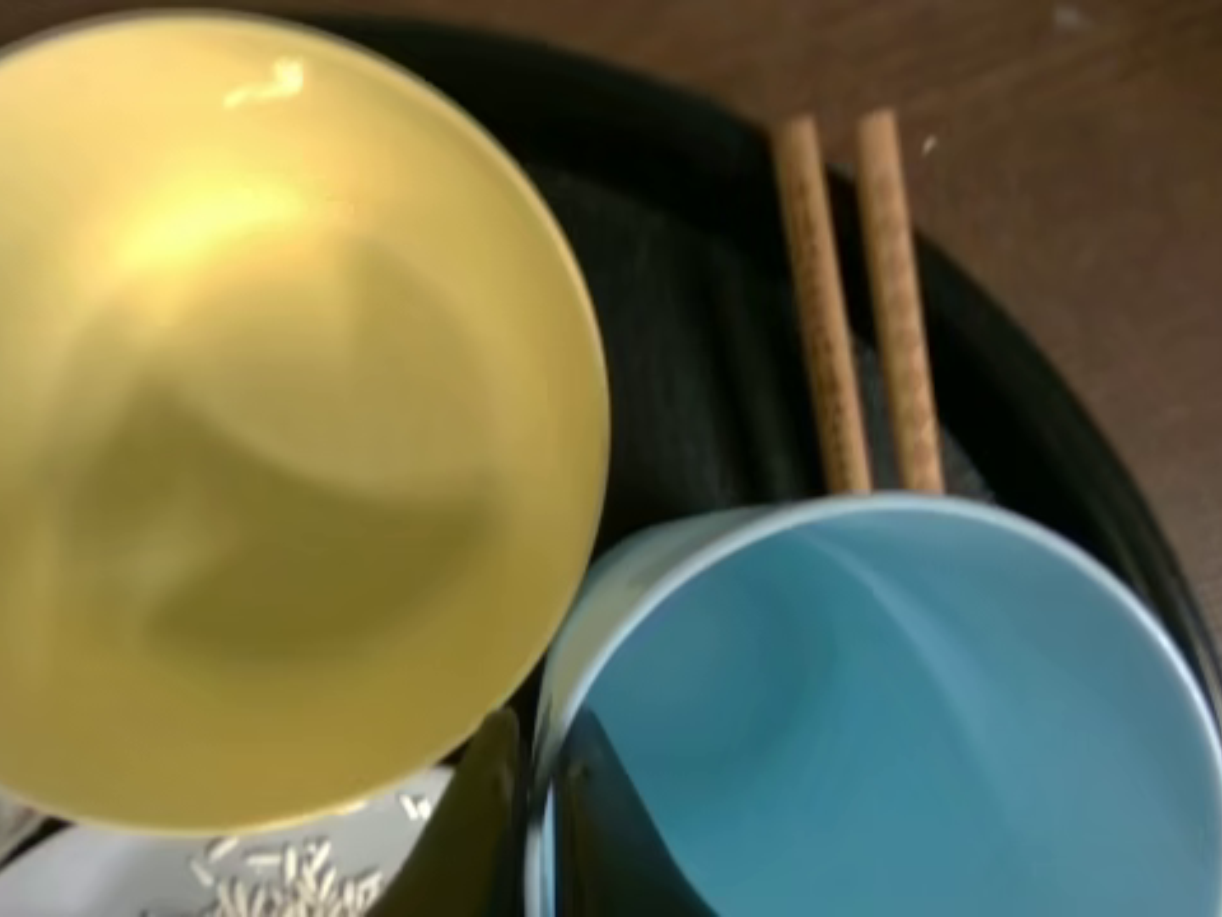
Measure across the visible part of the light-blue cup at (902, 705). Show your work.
True span ≈ 7.6 cm
Opposite edges: (543, 705), (1205, 705)
Span in pixels = 1205 - 543 = 662 px
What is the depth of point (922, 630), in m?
0.129
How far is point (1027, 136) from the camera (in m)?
0.188
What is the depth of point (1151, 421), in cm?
18.8
